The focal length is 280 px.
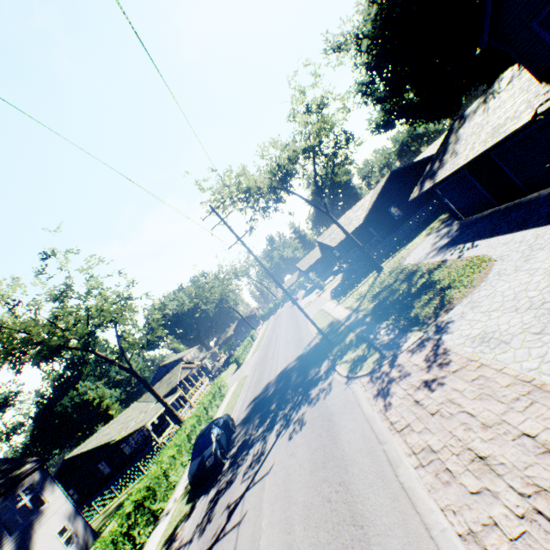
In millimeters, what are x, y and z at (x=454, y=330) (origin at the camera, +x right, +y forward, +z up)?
(6057, 9297, -1874)

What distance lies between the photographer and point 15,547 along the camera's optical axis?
667 inches

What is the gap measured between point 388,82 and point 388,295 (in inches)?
1303

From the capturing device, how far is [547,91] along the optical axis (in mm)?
10055

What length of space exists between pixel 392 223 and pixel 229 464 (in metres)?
29.1

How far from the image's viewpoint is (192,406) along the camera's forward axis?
45938 mm

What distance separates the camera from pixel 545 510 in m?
3.92

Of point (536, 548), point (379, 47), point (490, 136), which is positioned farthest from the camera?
point (379, 47)

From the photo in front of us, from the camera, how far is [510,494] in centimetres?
436

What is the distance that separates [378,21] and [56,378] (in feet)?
176

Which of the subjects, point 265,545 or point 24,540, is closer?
point 265,545

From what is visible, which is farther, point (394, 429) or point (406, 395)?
point (406, 395)

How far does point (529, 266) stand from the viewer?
30.0 ft

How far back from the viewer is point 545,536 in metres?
3.71

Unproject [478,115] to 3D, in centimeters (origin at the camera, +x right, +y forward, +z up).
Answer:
(1213, 1641, 951)

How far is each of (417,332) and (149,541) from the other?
15.4 m

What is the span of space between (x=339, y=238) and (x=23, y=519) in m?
37.2

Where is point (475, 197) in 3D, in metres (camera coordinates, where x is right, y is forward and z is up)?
(12.72, 17.44, 4.93)

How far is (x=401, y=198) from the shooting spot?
32.4 meters

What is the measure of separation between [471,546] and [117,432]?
40755 mm

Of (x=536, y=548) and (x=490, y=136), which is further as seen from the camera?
(x=490, y=136)

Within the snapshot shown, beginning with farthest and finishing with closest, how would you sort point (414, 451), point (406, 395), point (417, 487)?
1. point (406, 395)
2. point (414, 451)
3. point (417, 487)

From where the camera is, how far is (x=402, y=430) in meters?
7.20
